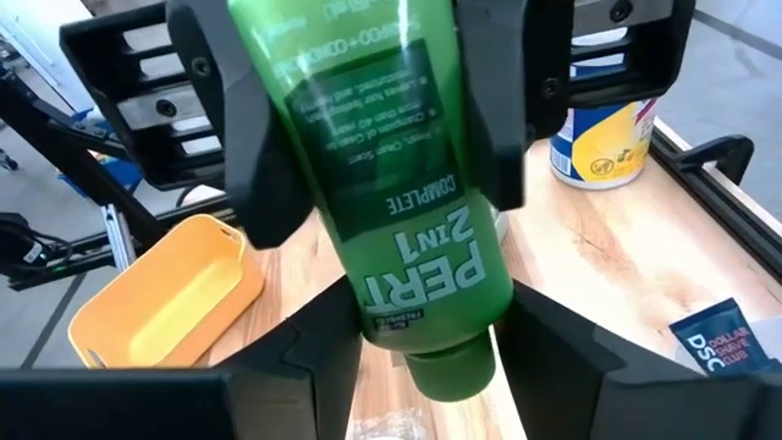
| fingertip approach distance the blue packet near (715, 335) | 12.8 centimetres. |
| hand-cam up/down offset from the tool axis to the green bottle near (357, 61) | 5.8 centimetres up. |
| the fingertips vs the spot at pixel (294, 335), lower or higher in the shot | Higher. |
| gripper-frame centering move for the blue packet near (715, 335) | 21.0 centimetres right, 11.0 centimetres down. |
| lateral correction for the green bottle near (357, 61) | Left. |
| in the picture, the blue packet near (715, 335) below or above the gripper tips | Below. |
